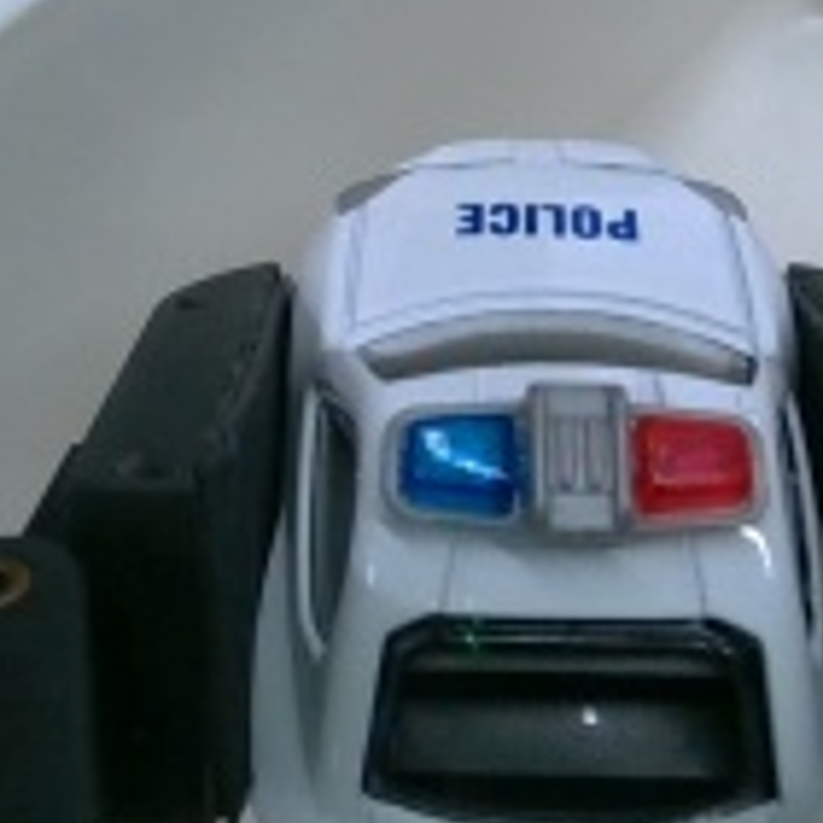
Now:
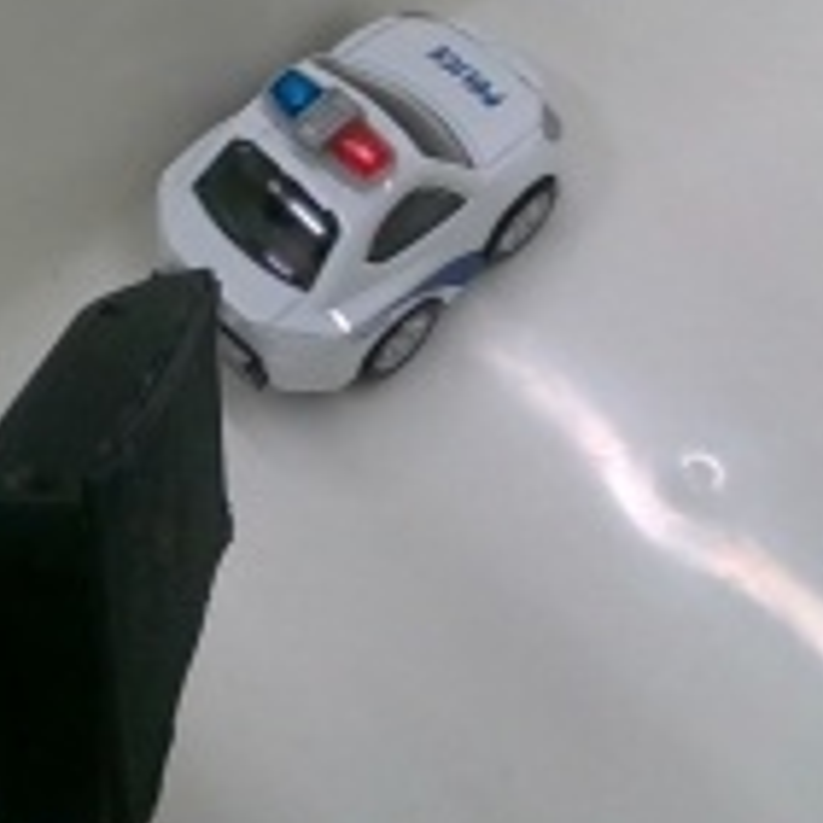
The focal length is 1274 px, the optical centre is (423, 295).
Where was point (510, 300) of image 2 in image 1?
hidden
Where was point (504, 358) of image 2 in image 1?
out of view
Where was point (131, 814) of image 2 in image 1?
on the gripper
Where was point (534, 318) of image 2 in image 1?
hidden
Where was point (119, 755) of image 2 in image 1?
on the gripper
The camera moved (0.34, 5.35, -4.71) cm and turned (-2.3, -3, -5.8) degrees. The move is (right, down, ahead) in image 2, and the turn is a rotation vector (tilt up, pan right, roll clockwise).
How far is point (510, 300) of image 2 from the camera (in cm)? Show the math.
In image 1: hidden, so can't triangulate
Depth: about 20.3 cm
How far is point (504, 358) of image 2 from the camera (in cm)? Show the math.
In image 1: out of view, so can't triangulate
Depth: about 20.0 cm
